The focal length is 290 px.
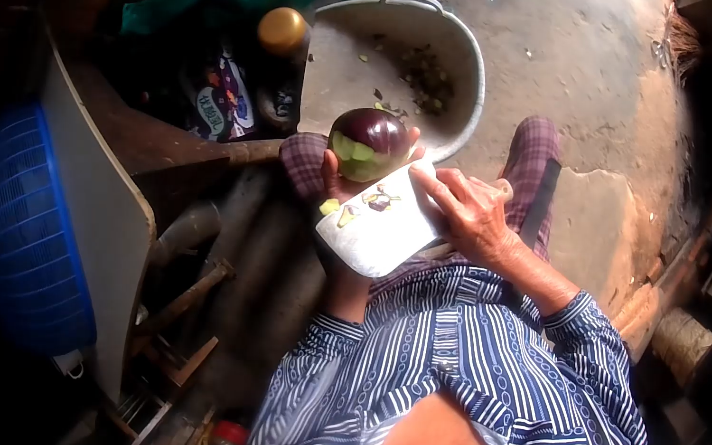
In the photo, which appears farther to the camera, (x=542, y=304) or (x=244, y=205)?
(x=244, y=205)

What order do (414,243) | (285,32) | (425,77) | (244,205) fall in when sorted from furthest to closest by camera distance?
1. (244,205)
2. (425,77)
3. (285,32)
4. (414,243)

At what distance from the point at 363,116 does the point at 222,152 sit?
0.850ft

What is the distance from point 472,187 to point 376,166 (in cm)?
10.6

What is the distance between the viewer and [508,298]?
1.174 feet

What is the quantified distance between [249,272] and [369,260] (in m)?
0.866

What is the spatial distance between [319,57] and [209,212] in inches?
25.04

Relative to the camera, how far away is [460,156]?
2.617 ft

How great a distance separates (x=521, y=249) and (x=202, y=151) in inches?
18.01

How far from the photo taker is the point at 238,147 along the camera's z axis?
0.500 metres

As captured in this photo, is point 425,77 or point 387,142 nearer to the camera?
point 387,142

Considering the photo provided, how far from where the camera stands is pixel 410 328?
310 mm

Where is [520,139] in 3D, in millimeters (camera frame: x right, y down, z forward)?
(301, -149, 454)

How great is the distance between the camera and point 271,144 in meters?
0.603

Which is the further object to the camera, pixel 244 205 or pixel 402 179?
pixel 244 205

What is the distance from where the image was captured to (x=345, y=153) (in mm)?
303

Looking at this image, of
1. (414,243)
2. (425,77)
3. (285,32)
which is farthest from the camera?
(425,77)

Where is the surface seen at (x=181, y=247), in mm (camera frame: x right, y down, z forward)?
(-513, 78, 743)

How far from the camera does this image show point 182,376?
88.4 cm

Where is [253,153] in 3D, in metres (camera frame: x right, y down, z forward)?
(-0.201, -0.134, 0.533)

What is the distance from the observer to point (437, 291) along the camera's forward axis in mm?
380

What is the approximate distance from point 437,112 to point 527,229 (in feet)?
1.527

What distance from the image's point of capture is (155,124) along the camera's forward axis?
1.136 feet
